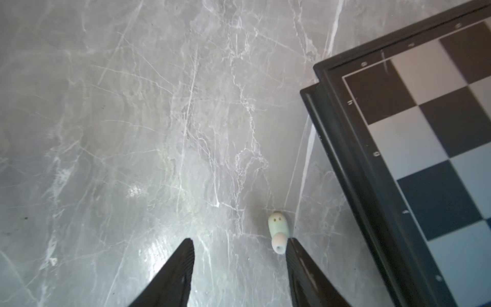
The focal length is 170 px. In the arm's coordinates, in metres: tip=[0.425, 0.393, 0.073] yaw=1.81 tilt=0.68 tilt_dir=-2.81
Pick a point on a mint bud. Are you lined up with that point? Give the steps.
Mint bud: pixel (278, 233)
Where the gripper would land, going straight down: (242, 225)
Offset right in the image: about 0.027 m
Offset up in the image: about -0.003 m
Image right, in the arm's axes = (cos(yaw), sin(yaw)) = (cos(1.81), sin(1.81)) = (-0.237, 0.972)
Image up, in the arm's axes = (-sin(yaw), cos(yaw)) = (-0.972, -0.237)
Move = offset right * image right + offset up * image up = 0.027 * (-0.237, 0.972) + (-0.003) * (-0.972, -0.237) = (-0.003, 0.027) m
Goal = tip + move = (0.425, 0.393) + (-0.003, 0.027) = (0.422, 0.420) m
Length of the move = sqrt((-0.003)^2 + 0.027^2) = 0.027 m
Lined up (within 0.02 m)? 0.027 >= 0.02, so no
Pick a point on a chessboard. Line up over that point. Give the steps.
Chessboard: pixel (425, 133)
Where the gripper would land, going straight down: (242, 225)
Offset right in the image: about 0.121 m
Offset up in the image: about 0.060 m
Image right, in the arm's axes = (cos(yaw), sin(yaw)) = (cos(1.81), sin(1.81)) = (-0.237, 0.972)
Image up, in the arm's axes = (-sin(yaw), cos(yaw)) = (-0.972, -0.237)
Move = offset right * image right + offset up * image up = 0.121 * (-0.237, 0.972) + 0.060 * (-0.972, -0.237) = (-0.087, 0.103) m
Goal = tip + move = (0.425, 0.393) + (-0.087, 0.103) = (0.338, 0.496) m
Length of the move = sqrt((-0.087)^2 + 0.103^2) = 0.135 m
Lined up to begin with (within 0.02 m)? 0.135 >= 0.02, so no
